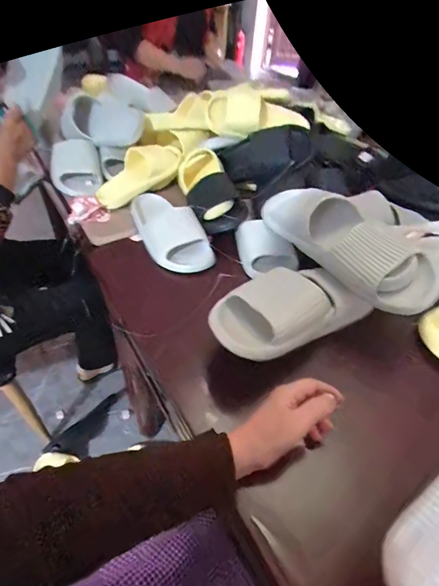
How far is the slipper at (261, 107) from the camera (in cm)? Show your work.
Edge pixels: (208, 127), (304, 117)
True size across the line of sight: about 23.6 cm
Size in pixels = sqrt((304 - 208)^2 + (127 - 117)^2) = 97 px
Focal length: about 340 px
Depth = focal length * true size / size in pixels = 340 * 23.6 / 97 = 82.7 cm
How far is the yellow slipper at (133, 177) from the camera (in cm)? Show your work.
Edge pixels: (95, 195), (182, 155)
True size across the line of sight: about 22.6 cm
Size in pixels = sqrt((182 - 95)^2 + (195 - 155)^2) = 96 px
Depth = focal length * true size / size in pixels = 340 * 22.6 / 96 = 80.0 cm
